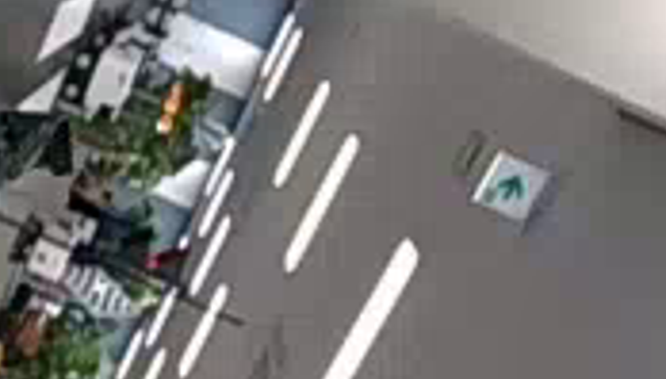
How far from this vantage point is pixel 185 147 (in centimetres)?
968.8

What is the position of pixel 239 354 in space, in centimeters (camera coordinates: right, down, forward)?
(-84.7, 144.9, 728.5)

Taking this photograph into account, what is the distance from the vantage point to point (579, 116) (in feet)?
11.72

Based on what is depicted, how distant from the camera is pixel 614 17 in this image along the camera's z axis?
232.0 centimetres

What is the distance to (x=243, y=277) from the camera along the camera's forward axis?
8394mm

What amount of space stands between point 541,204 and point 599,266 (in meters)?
0.60

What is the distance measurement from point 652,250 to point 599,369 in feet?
1.33

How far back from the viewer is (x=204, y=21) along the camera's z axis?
13.29 meters

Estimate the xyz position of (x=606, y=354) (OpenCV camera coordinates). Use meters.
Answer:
(0.829, 0.509, 2.724)

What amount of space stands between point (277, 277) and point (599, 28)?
5.23m

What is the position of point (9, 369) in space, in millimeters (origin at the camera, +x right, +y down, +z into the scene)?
(-3622, 2024, 8879)

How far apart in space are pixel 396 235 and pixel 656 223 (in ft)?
7.66

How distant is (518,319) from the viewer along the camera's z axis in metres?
3.31

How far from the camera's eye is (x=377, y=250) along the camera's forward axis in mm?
5247

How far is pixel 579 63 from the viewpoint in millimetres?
2345

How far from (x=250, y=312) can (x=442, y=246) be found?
3.62 meters

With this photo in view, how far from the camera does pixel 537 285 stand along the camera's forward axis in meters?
3.29

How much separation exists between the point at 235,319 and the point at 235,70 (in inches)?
267.04
